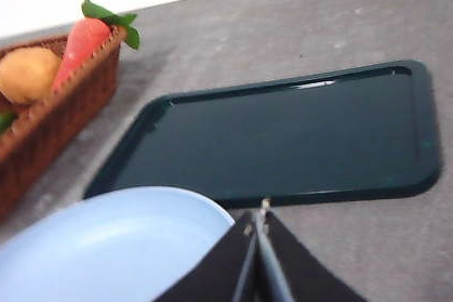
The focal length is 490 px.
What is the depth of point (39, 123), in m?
0.401
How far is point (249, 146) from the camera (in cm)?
38.6
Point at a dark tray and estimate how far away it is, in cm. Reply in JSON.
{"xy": [348, 133], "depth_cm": 36.2}
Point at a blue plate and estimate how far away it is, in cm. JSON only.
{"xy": [101, 258], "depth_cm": 31.7}
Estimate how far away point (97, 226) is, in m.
0.331
